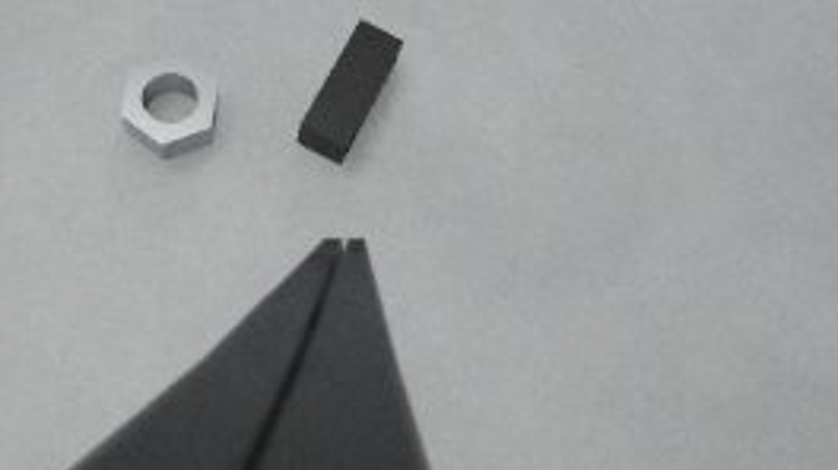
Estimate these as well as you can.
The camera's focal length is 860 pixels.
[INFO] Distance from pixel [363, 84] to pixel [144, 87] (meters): 0.097
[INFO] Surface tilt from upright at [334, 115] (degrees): 89
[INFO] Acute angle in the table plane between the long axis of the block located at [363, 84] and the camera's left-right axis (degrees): 66
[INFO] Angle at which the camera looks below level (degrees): 70
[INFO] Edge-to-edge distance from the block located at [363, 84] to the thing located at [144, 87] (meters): 0.038
